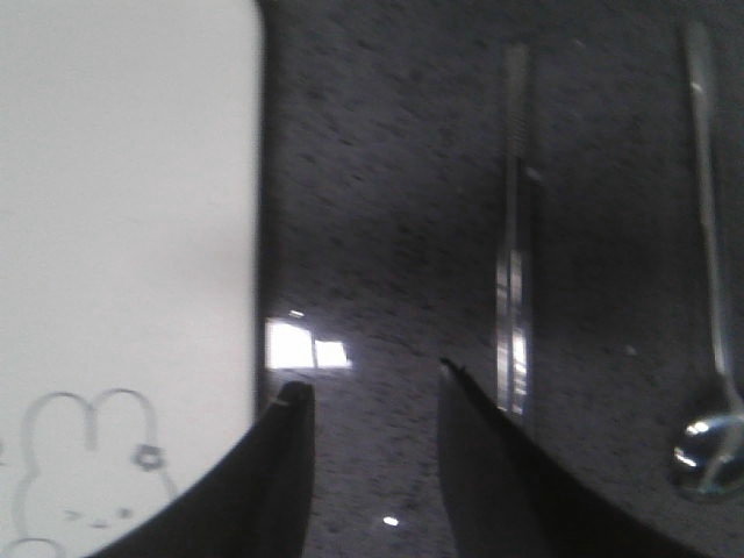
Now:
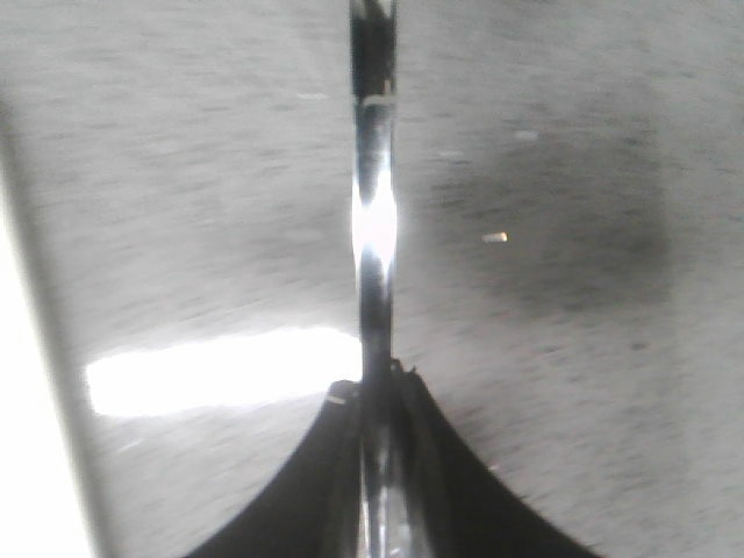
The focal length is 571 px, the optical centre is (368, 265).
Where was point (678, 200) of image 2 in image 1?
out of view
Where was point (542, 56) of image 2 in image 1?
out of view
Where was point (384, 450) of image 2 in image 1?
moved
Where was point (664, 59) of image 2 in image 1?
out of view
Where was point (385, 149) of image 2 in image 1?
moved
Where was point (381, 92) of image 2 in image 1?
moved
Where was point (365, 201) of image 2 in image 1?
moved
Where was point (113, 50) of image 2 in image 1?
out of view
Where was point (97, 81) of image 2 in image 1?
out of view
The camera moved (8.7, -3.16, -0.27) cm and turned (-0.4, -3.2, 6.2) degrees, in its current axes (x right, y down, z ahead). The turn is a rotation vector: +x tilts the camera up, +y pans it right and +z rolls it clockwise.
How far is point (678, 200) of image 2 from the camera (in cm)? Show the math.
Match in image 1: out of view, so can't triangulate
Depth by eye: about 20.2 cm
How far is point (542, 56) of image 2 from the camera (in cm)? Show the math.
Match in image 1: out of view, so can't triangulate
Depth by eye: about 19.8 cm
